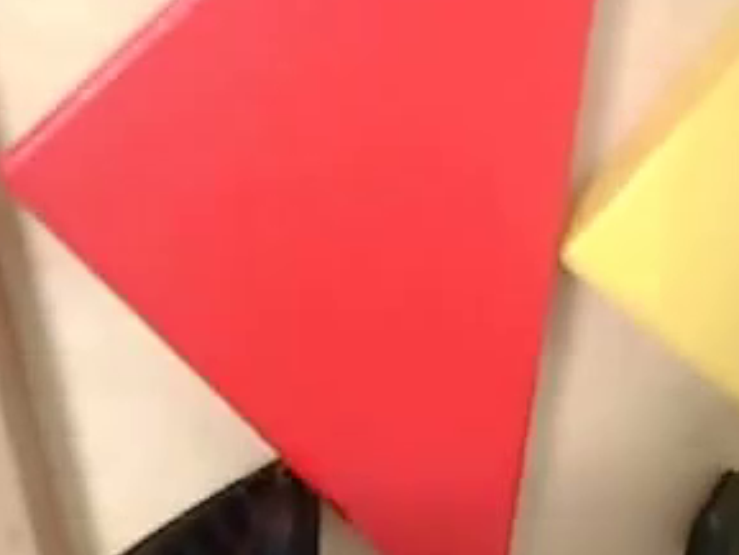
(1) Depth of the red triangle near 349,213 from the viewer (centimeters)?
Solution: 11.3
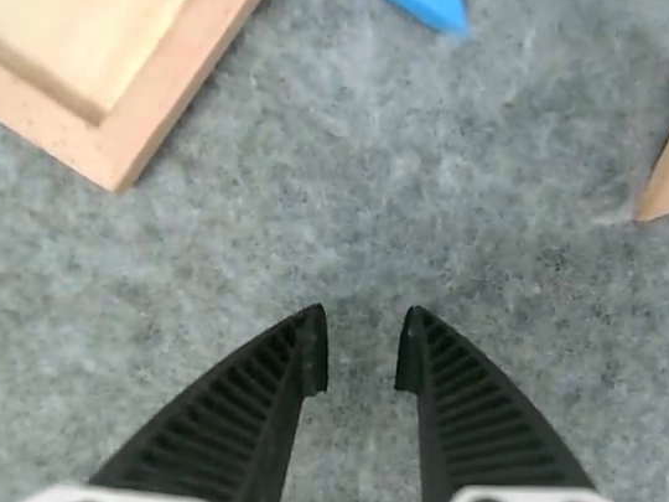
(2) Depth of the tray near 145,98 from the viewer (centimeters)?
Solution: 12.2
